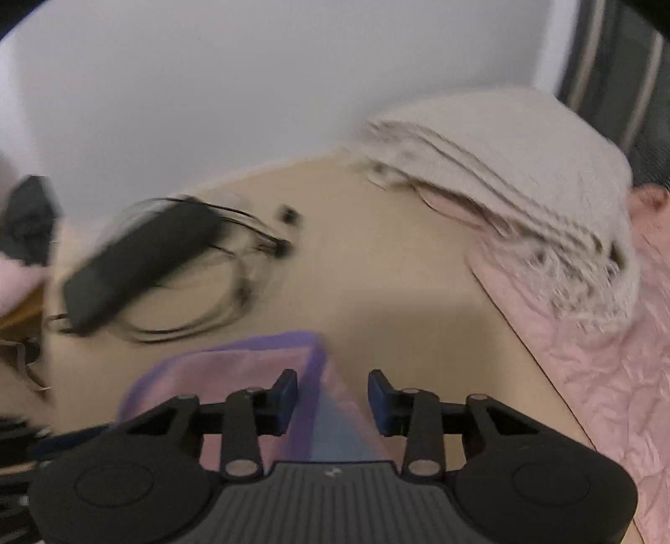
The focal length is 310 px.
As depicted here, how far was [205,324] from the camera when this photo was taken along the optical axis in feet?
0.707

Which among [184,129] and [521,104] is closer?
[184,129]

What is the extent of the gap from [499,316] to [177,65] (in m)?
0.344

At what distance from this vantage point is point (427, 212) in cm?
31.8

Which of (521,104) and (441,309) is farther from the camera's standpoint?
(521,104)

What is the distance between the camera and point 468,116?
27.6 centimetres

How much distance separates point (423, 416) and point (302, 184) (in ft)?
1.039

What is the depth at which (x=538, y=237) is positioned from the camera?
0.713 feet

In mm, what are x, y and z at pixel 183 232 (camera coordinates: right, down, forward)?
(-131, -62, 248)

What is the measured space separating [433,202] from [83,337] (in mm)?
333

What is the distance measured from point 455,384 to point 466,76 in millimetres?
469

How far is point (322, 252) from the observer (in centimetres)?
27.2

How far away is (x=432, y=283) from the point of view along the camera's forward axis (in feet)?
0.839

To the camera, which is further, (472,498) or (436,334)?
(436,334)

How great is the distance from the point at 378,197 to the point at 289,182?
4.12 inches

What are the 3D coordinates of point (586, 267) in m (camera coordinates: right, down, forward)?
(0.204, -0.029, 0.188)

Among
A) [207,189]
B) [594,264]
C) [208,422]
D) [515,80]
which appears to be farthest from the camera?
[515,80]

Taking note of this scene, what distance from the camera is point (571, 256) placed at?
0.638 feet

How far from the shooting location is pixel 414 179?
27.7cm

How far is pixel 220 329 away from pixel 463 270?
0.212m

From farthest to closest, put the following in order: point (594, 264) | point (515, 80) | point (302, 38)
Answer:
point (515, 80), point (302, 38), point (594, 264)

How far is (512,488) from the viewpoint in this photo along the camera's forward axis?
44 mm

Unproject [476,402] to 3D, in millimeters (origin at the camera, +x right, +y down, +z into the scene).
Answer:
(44, 30, 84)
